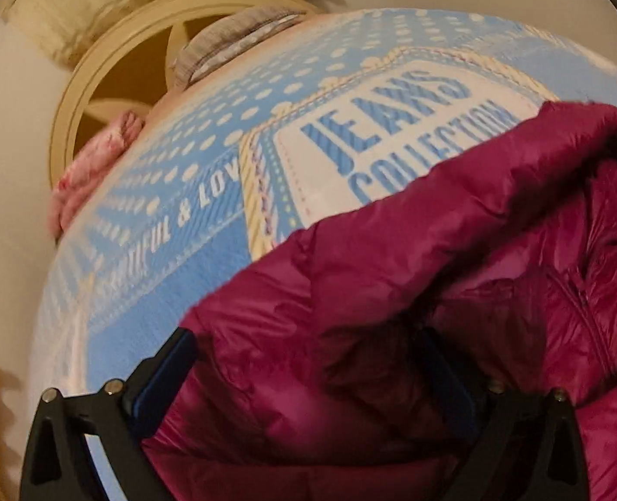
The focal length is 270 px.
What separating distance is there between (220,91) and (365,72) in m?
0.40

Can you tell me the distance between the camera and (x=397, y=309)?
0.306ft

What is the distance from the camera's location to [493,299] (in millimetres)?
95

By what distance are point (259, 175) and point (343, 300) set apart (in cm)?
17.6

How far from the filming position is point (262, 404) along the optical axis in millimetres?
99

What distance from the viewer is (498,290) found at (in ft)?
0.31

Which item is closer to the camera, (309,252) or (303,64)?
(309,252)

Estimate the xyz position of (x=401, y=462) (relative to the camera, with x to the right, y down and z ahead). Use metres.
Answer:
(0.039, 0.087, 0.079)

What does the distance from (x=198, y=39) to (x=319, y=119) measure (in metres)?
1.05

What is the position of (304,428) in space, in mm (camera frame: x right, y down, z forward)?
(-1, 72, 90)

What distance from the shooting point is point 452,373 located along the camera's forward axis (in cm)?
7.2

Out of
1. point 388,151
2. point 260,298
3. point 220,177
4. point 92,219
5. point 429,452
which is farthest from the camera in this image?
point 92,219

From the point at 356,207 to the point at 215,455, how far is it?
0.542 feet

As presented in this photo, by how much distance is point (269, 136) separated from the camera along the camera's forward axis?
27.4 cm

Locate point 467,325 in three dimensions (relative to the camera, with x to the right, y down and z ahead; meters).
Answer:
(0.068, 0.032, 0.096)

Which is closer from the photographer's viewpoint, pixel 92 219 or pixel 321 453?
pixel 321 453

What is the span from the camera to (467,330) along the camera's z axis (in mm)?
95

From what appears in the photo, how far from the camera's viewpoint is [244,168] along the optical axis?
258 millimetres

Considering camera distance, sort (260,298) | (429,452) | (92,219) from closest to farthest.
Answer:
(429,452) → (260,298) → (92,219)

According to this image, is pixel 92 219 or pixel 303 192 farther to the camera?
pixel 92 219

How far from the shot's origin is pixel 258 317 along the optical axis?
11.7 centimetres

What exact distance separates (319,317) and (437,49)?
1.199 feet

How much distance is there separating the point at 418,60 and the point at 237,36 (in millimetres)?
922
